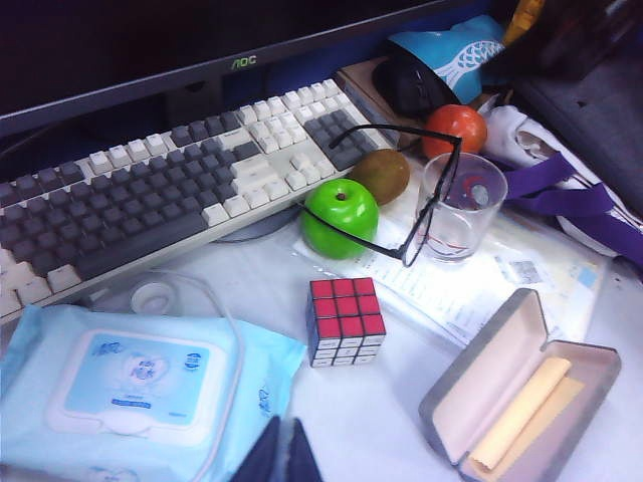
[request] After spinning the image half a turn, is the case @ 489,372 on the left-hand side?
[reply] Yes
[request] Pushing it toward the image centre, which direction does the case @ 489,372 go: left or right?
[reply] Left
